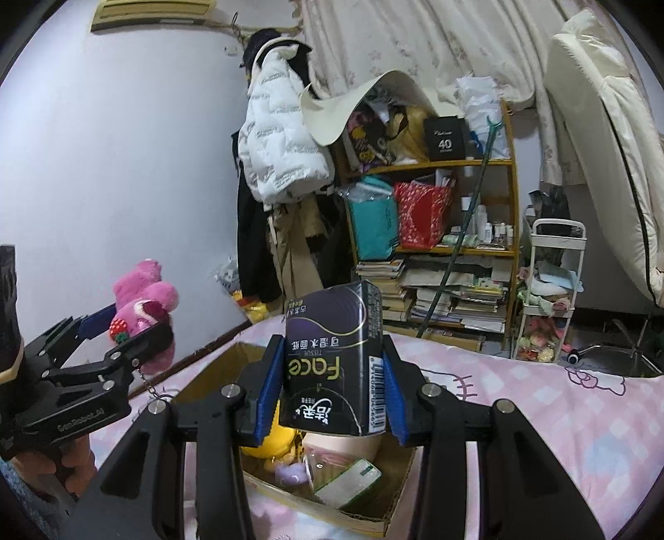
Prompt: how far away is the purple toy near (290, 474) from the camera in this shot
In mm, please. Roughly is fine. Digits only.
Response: 213

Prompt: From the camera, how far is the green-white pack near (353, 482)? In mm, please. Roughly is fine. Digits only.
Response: 157

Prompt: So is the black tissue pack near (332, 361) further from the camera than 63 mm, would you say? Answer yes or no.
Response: yes

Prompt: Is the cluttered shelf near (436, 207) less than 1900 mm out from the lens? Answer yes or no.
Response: yes

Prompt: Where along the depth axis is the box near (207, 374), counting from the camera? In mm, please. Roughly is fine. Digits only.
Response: 268

